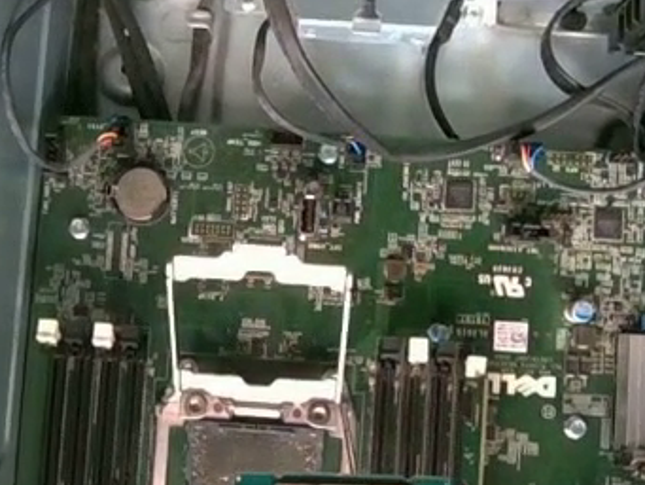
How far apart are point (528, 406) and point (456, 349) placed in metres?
0.040

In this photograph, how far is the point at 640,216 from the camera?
29.4cm

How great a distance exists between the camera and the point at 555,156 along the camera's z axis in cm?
29.6

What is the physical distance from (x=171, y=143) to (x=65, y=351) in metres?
0.089

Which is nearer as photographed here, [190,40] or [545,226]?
[545,226]

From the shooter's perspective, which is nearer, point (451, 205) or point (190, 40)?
point (451, 205)

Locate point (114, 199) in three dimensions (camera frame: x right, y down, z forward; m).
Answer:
(-0.080, -0.016, 0.286)

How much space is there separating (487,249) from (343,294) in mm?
58

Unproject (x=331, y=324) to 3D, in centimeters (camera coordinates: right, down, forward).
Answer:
(0.4, 3.2, 28.7)

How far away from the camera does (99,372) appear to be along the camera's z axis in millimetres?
279

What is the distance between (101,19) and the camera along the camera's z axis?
12.37 inches

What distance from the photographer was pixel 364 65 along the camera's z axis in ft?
1.020

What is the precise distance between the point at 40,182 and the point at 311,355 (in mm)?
125

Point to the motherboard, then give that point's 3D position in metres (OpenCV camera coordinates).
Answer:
[547, 254], at (0.086, 0.005, 0.292)

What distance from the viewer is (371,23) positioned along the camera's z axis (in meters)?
0.216

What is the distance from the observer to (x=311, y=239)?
290mm

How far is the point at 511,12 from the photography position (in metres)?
0.321
